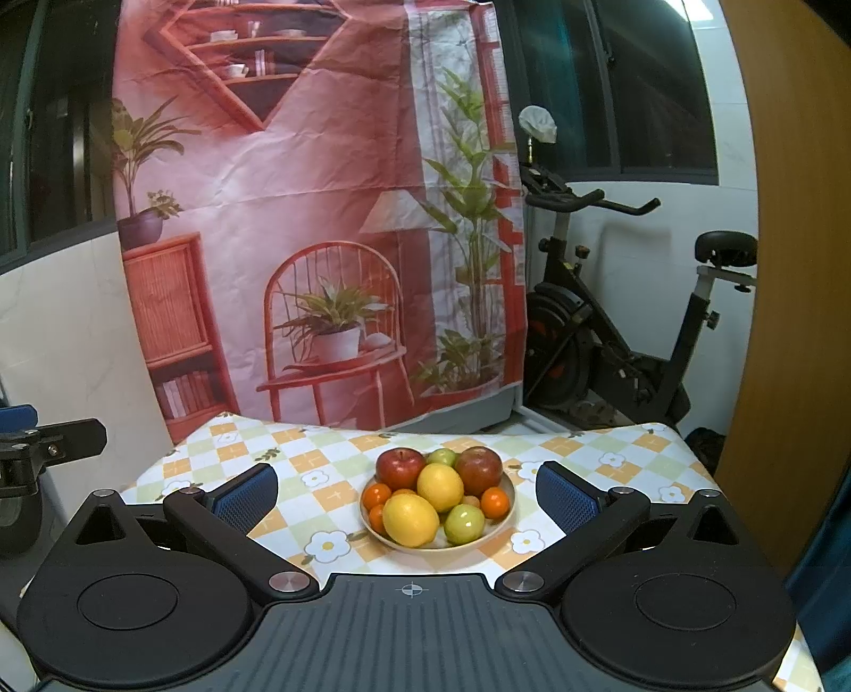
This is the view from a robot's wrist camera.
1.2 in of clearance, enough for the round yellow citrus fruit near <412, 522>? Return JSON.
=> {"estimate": false}
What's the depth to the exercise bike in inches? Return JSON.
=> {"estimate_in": 52.7}
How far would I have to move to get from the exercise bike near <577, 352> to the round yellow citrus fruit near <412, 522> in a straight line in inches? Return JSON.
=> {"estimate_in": 45.0}
